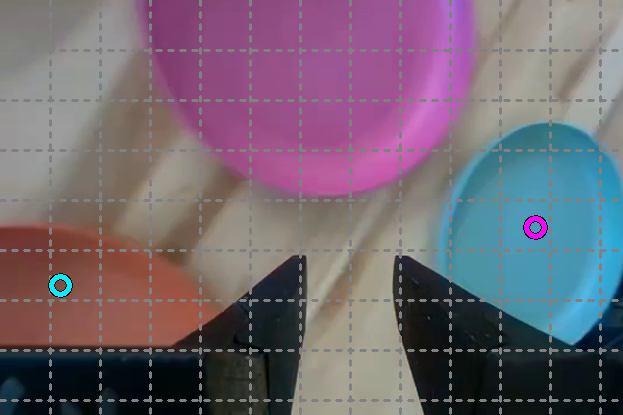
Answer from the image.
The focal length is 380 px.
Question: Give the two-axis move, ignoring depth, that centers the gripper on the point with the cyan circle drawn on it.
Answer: Move 0.148 metres left and 0.052 metres down to align with the point with the cyan circle drawn on it.

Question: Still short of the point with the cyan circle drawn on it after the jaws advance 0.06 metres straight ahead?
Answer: Yes

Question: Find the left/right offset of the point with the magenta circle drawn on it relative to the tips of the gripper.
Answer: Around 0.164 metres right.

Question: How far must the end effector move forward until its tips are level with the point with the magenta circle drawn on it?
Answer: 0.188 metres ahead.

